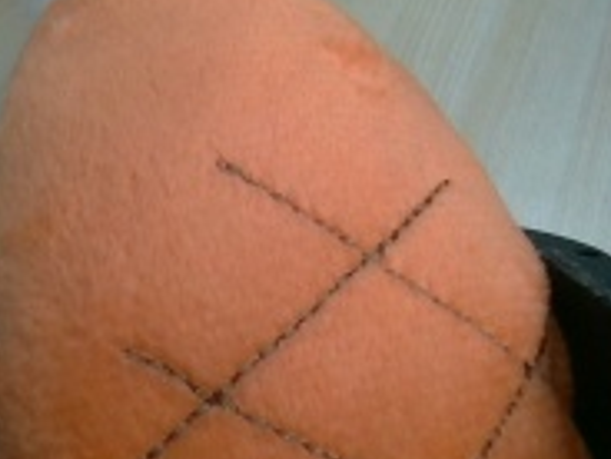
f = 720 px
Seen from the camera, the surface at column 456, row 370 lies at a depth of 7.2cm.
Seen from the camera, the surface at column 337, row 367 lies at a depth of 6.8cm.
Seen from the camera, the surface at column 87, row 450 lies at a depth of 6.4cm.
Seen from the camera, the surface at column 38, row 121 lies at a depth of 7.6cm.
